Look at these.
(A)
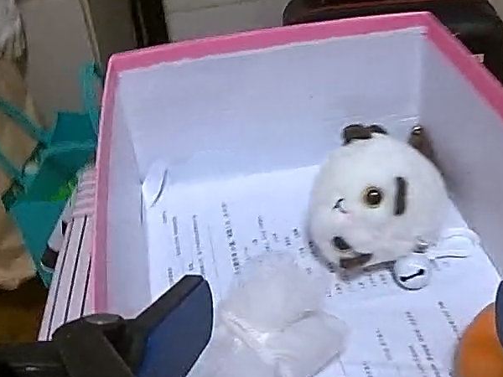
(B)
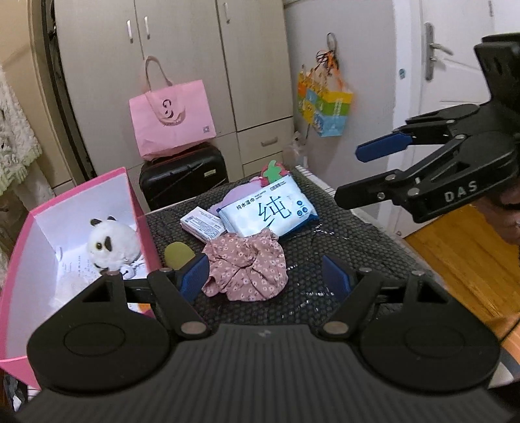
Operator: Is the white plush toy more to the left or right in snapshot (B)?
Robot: left
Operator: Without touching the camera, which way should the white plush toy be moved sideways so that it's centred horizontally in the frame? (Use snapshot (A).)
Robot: left
